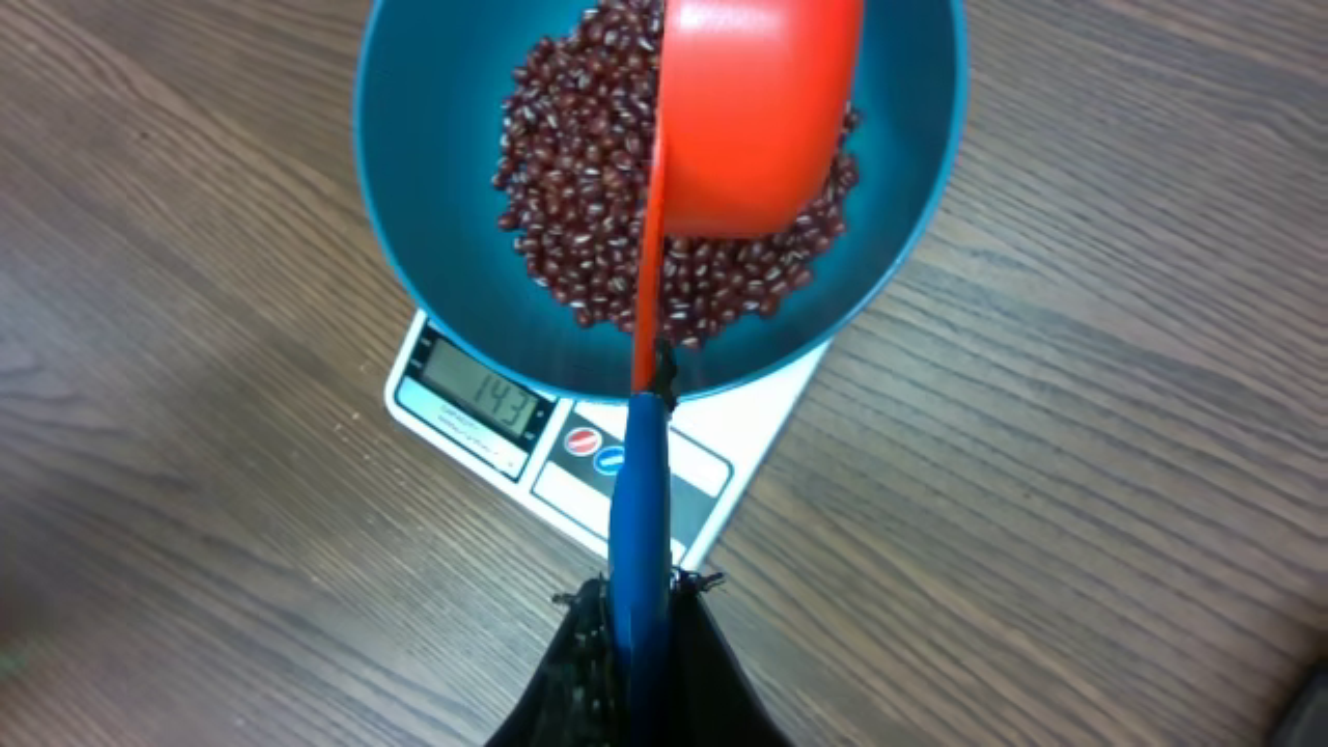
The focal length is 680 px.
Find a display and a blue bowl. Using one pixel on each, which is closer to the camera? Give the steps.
Display: at (494, 397), depth ≈ 27.7 cm
Blue bowl: at (445, 48), depth ≈ 21.6 cm
Comparison: 21.6 < 27.7
Closer: blue bowl
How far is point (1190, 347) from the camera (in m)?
0.237
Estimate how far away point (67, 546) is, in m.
0.345
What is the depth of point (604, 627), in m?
0.075
